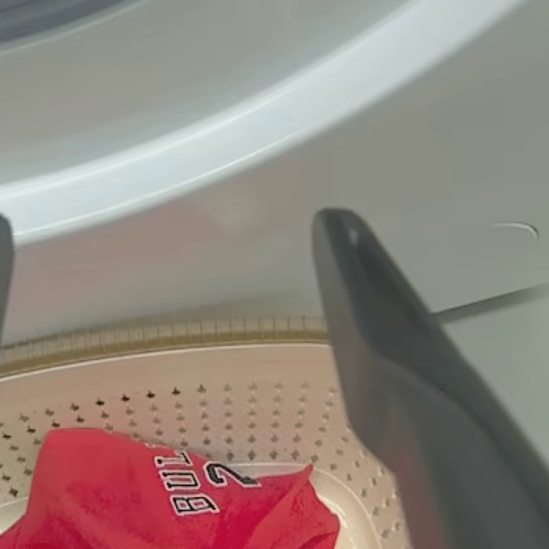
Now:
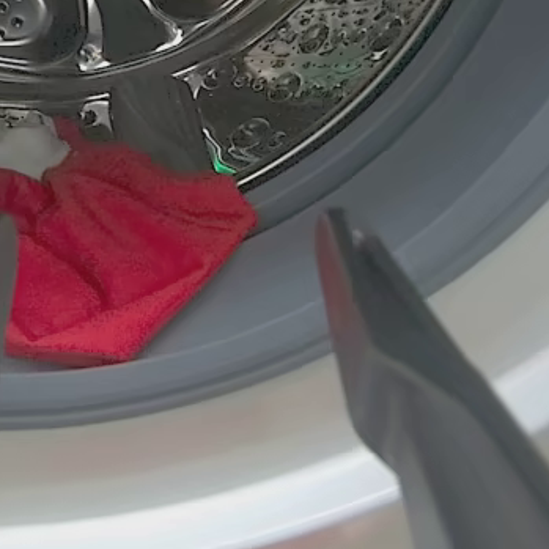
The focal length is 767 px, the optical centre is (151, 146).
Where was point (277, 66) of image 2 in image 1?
out of view
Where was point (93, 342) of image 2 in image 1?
out of view
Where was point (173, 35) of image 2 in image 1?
out of view
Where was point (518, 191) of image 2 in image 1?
out of view
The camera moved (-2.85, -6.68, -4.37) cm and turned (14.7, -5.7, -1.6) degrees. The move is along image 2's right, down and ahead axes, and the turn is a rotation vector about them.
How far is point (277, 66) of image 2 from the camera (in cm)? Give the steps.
Match in image 1: out of view, so can't triangulate
Estimated depth ≈ 51.9 cm
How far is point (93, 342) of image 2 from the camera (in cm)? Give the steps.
Match in image 1: out of view, so can't triangulate
Estimated depth ≈ 25.9 cm
